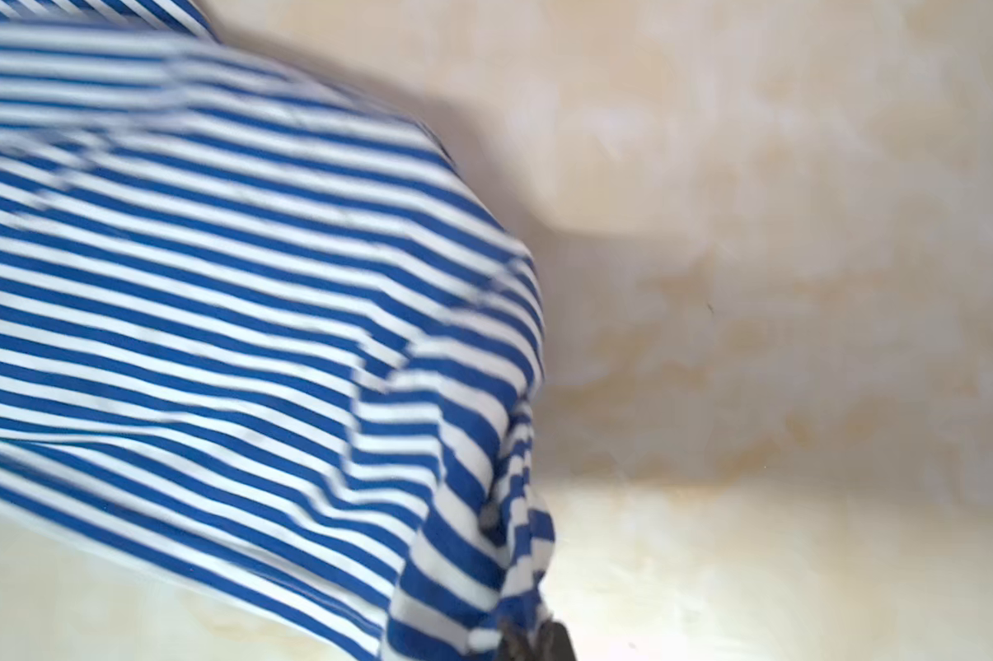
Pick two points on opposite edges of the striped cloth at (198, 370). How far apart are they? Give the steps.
True size ≈ 19.6 cm
Opposite edges: (81, 537), (383, 109)
Size in pixels = sqrt((383 - 81)^2 + (537 - 109)^2) = 524 px
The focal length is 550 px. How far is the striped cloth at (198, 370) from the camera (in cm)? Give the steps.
Depth = focal length * true size / size in pixels = 550 * 19.6 / 524 = 20.6 cm
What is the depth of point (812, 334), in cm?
17.2
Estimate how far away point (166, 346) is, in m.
0.209
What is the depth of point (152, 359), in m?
0.210
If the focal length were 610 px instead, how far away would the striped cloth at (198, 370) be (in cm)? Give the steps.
Depth = focal length * true size / size in pixels = 610 * 19.6 / 524 = 22.8 cm
